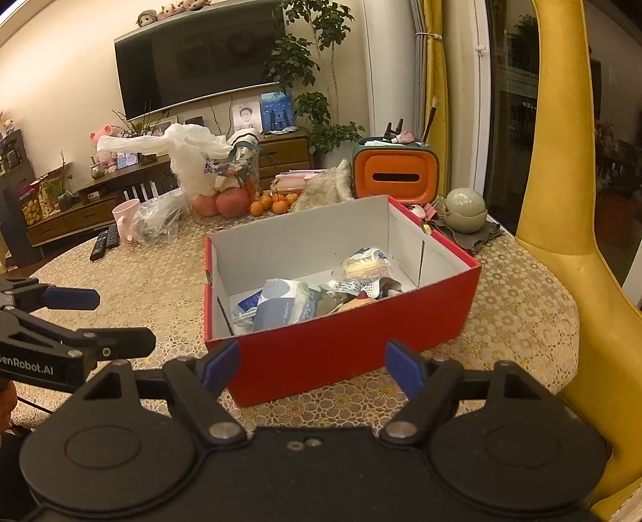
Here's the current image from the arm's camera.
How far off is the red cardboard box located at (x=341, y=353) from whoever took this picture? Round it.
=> 11 inches or so.
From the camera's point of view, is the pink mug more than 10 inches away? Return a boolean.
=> true
